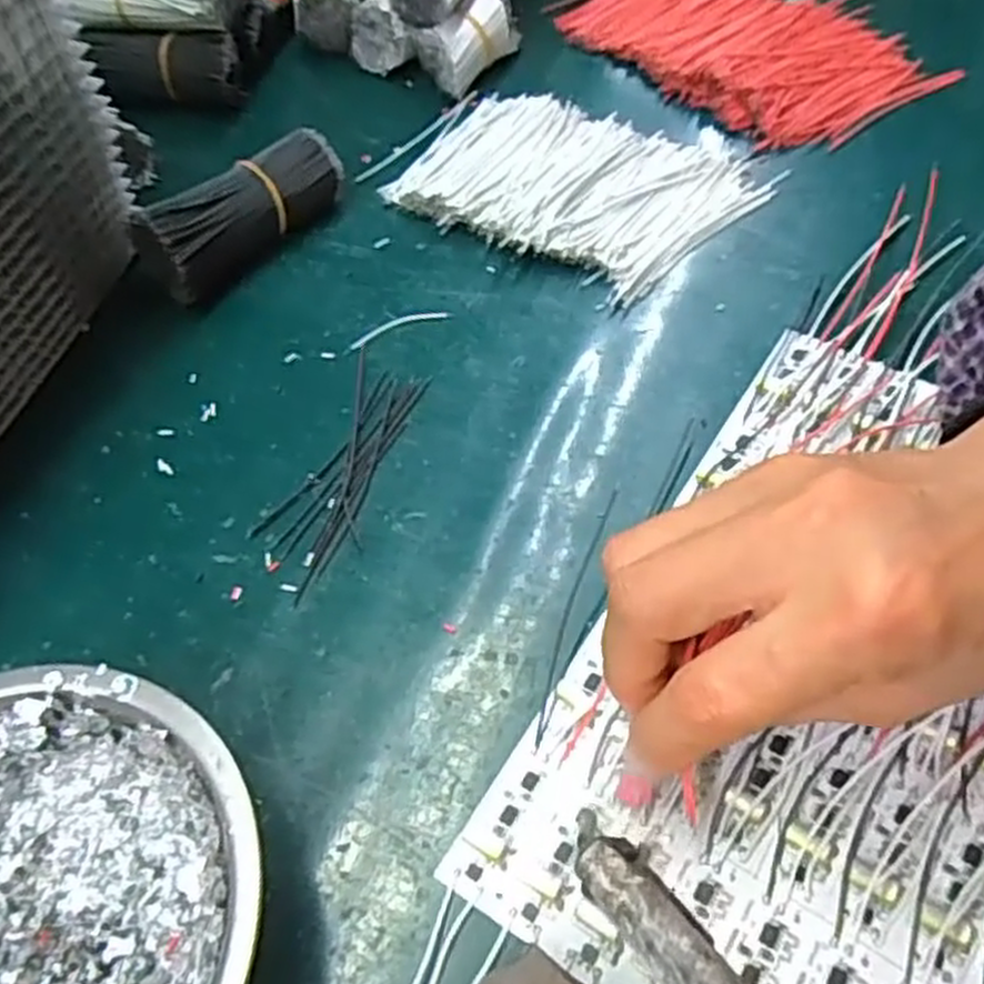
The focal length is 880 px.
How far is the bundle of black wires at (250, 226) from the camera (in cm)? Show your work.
Edge pixels: (145, 269), (343, 168)
Real span: about 9.3 cm
Span in the image = sqrt((343 - 145)^2 + (269 - 168)^2) = 222 px
Distance from the camera = focal length * real span / span in the image = 880 * 9.3 / 222 = 36.9 cm
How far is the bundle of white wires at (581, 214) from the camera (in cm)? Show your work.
Edge pixels: (379, 194), (783, 176)
Real span: about 17.6 cm
Span in the image = sqrt((783 - 379)^2 + (194 - 176)^2) = 404 px
Distance from the camera = focal length * real span / span in the image = 880 * 17.6 / 404 = 38.3 cm
